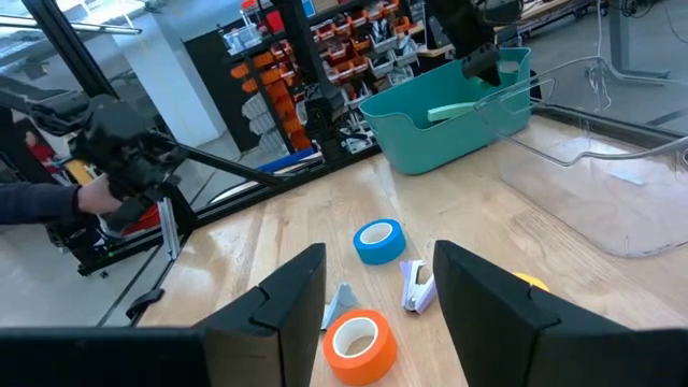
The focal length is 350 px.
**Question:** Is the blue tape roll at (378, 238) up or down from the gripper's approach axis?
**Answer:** down

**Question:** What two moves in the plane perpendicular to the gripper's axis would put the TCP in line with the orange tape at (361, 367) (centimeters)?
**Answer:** 0.2 to the right; 17.2 down

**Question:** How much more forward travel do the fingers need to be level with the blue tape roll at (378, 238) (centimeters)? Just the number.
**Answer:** 30.8

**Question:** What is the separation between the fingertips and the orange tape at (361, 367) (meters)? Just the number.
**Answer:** 0.209

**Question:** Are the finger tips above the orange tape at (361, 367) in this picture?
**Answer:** yes

